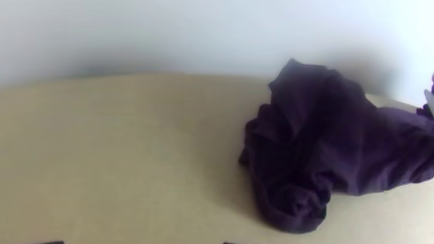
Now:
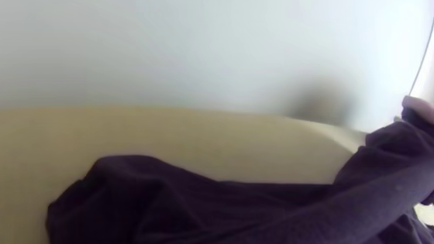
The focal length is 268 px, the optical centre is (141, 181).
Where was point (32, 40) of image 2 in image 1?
[107, 25]
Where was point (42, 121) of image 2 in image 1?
[120, 86]
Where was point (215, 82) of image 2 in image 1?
[256, 51]
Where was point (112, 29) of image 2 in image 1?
[168, 14]
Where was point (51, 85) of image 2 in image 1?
[124, 57]
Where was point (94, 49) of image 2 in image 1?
[155, 29]
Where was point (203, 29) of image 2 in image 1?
[241, 9]
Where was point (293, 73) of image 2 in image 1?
[326, 44]
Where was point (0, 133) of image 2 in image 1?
[91, 95]
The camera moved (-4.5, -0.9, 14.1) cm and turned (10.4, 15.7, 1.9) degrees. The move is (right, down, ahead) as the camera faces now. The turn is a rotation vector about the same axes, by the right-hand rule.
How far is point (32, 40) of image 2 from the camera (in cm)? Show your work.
In image 1: (107, 25)
Lens distortion: too large to triangulate
Depth by eye ≈ 34.4 cm
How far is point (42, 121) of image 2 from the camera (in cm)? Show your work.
In image 1: (120, 86)
Lens distortion: too large to triangulate
Depth by eye ≈ 29.4 cm
